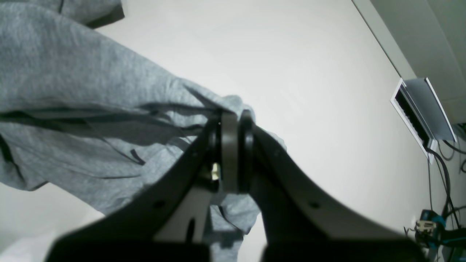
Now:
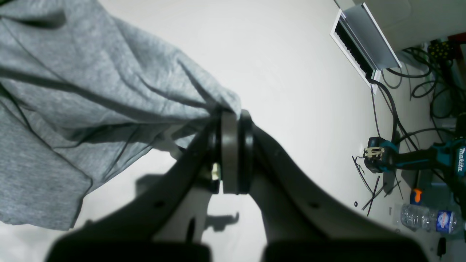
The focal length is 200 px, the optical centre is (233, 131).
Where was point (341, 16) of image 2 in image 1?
[402, 85]
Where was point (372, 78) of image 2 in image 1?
[429, 146]
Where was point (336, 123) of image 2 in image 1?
[389, 188]
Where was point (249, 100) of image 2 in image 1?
[314, 153]
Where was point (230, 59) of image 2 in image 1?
[303, 114]
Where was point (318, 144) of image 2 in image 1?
[371, 206]
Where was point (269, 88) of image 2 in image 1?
[332, 144]
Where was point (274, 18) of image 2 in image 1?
[343, 82]
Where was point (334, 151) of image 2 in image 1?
[385, 217]
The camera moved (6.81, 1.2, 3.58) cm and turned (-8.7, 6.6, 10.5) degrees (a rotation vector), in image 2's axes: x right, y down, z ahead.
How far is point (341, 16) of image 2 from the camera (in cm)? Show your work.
Match in image 1: (402, 85)
Lens distortion: small
Corrected for the turn = (402, 85) rotated by (8.7, -6.6, -10.5) degrees = (361, 29)
Shift in x = 361 - 341 = 20 px
Pixels from centre = 361 - 233 = 128 px
Depth = (focal length * move right - pixels from centre * move ahead) / shift = (200 * 6.81 - 128 * 3.58) / 20 = (1362 - 458.24) / 20 = 903.76 / 20 = 45.2 cm
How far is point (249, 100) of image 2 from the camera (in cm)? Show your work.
Match in image 1: (314, 153)
Lens distortion: small
Corrected for the turn = (314, 153) rotated by (8.7, -6.6, -10.5) degrees = (288, 110)
Shift in x = 288 - 249 = 39 px
Pixels from centre = 288 - 233 = 55 px
Depth = (focal length * move right - pixels from centre * move ahead) / shift = (200 * 6.81 - 55 * 3.58) / 39 = (1362 - 196.9) / 39 = 1165.1 / 39 = 29.9 cm
